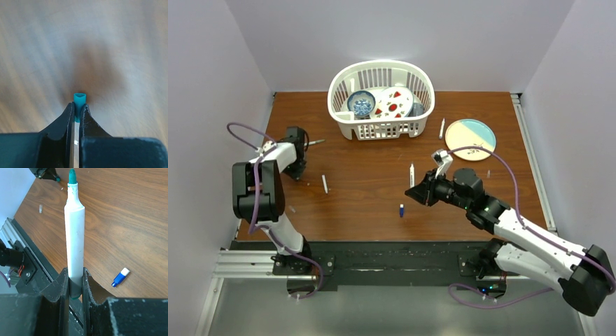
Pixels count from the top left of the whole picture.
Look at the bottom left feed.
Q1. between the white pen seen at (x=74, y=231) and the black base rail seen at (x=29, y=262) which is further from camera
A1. Probably the black base rail.

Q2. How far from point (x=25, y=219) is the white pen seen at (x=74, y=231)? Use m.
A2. Somewhere around 0.560 metres.

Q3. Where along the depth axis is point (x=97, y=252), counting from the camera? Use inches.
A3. The camera is 13.4 inches from point (x=97, y=252).

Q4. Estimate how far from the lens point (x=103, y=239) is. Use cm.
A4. Its depth is about 34.0 centimetres.

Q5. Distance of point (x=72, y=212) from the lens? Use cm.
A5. 7.9 centimetres or so.

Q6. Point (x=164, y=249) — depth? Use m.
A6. Looks like 0.263 metres.

